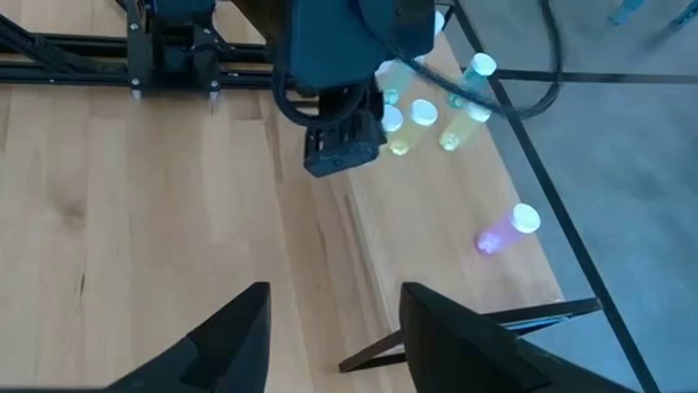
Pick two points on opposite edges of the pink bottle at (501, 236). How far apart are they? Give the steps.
Real span ≈ 6.6 cm
Opposite edges: (481, 252), (535, 210)
Apparent span = √((535 − 481)² + (252 − 210)²) = 68 px
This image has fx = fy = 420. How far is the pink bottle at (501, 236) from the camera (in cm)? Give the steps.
Distance = focal length × real span ÷ apparent span = 420 × 6.6 ÷ 68 = 40.8 cm
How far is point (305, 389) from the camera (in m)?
0.469
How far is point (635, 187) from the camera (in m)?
2.129
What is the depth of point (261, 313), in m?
0.089
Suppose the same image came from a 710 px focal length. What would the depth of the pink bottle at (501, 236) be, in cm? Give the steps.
Distance = focal length × real span ÷ apparent span = 710 × 6.6 ÷ 68 = 68.9 cm
